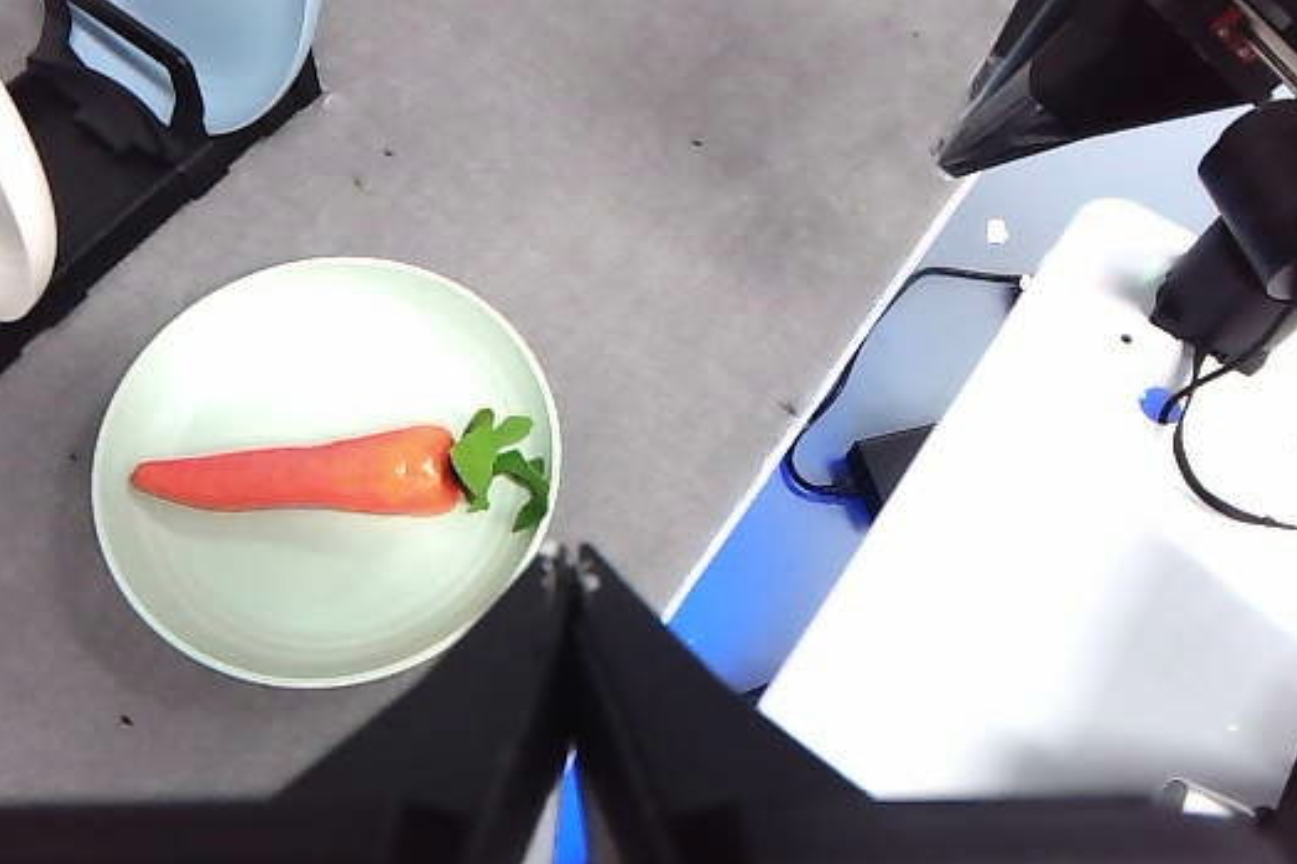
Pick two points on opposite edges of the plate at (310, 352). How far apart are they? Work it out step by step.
True size: about 18.8 cm
Edge pixels: (325, 261), (325, 684)
Size in the image = 684 - 261 = 423 px
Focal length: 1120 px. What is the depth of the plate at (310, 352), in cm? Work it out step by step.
Depth = focal length * true size / size in the image = 1120 * 18.8 / 423 = 49.8 cm
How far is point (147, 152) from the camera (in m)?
0.56
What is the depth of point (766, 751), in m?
0.08
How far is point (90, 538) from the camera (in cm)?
49.3
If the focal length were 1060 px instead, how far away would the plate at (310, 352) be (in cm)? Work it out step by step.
Depth = focal length * true size / size in the image = 1060 * 18.8 / 423 = 47.1 cm
